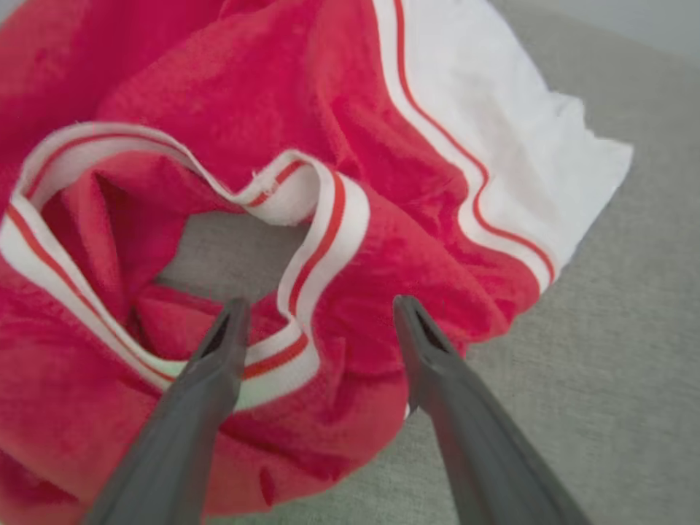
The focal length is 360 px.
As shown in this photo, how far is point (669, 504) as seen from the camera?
15.6cm

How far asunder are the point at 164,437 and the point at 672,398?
0.708ft

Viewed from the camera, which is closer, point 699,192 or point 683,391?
point 683,391

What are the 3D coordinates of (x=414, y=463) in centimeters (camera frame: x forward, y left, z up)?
(15.1, -2.6, -8.2)

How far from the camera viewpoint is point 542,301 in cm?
18.5

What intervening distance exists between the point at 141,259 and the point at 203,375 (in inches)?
4.63

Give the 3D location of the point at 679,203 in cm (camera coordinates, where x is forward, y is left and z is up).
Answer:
(22.4, -19.8, 3.5)

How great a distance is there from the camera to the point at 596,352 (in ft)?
0.584

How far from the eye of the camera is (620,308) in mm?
189

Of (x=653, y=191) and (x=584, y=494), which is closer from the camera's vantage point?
(x=584, y=494)

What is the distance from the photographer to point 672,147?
245 millimetres

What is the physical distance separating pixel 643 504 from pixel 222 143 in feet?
0.780

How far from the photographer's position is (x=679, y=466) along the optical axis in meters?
0.162

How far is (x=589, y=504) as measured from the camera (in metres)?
0.153

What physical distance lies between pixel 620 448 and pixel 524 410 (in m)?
0.044

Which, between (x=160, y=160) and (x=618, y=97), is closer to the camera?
(x=160, y=160)

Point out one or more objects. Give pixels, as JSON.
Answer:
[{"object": "garment", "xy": [268, 88]}]

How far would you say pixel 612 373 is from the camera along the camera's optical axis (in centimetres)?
17.5
